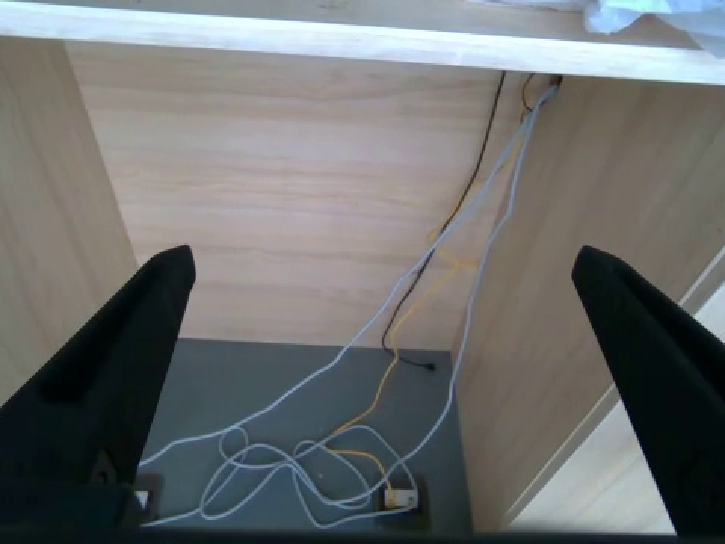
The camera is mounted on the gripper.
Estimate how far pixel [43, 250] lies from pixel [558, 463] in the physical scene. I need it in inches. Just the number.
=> 31.6
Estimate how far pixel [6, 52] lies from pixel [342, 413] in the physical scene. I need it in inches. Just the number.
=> 35.5
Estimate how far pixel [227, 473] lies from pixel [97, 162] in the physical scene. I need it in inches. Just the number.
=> 26.7
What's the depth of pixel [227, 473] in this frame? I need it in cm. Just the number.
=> 106.6
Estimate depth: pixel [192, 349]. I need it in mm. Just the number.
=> 1248
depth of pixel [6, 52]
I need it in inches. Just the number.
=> 25.1
